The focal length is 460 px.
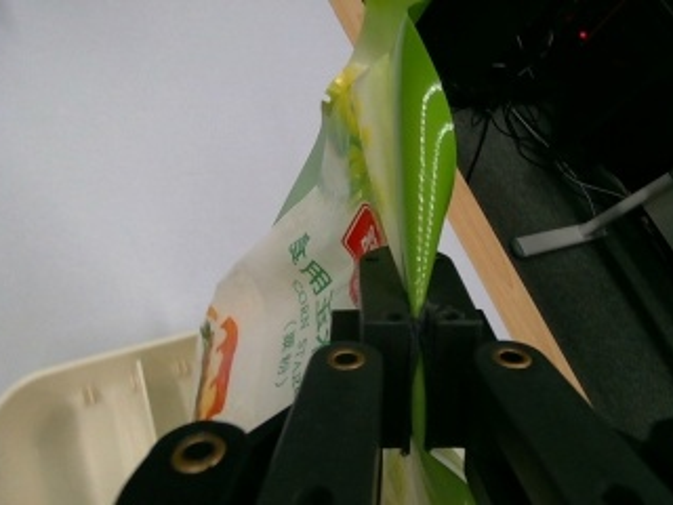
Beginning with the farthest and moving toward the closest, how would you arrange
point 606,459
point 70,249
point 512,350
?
point 70,249, point 512,350, point 606,459

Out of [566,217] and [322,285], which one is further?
[566,217]

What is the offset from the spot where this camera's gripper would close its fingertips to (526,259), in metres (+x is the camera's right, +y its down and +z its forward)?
(0.647, 0.019, 1.439)

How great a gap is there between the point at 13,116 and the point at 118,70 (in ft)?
0.29

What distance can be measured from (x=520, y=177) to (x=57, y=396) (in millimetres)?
1782

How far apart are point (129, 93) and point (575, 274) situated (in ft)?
5.36

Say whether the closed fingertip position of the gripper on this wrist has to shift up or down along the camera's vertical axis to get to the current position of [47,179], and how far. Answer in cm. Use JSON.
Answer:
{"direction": "up", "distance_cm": 5.5}

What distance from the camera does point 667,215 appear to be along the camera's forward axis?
4.828 ft

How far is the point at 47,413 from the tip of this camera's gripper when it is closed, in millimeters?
234

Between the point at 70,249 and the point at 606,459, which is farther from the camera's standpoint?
the point at 70,249

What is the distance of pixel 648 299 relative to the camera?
173.9 centimetres

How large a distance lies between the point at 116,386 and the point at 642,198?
1751mm

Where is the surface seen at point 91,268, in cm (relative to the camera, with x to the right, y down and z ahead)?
(-15.7, 1.0, 30.3)

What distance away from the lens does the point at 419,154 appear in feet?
0.29

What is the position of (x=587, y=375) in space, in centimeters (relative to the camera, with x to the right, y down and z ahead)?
(81.3, 39.8, 142.7)

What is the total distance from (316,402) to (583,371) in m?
1.62

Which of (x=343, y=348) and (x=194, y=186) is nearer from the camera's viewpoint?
(x=343, y=348)

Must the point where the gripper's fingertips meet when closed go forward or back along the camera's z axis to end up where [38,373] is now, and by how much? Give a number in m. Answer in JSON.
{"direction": "forward", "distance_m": 0.108}

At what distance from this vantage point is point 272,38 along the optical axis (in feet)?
1.52

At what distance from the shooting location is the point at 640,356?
5.162ft

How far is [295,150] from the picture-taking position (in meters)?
0.41

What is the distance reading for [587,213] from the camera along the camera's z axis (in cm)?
183.9

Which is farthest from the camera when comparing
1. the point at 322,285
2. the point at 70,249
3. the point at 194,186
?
the point at 194,186

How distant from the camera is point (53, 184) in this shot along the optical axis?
31.7 centimetres

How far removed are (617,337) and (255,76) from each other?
1632 millimetres

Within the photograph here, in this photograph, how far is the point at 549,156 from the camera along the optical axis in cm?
187.0

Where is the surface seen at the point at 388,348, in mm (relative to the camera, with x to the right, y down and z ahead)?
(9, 16, 78)
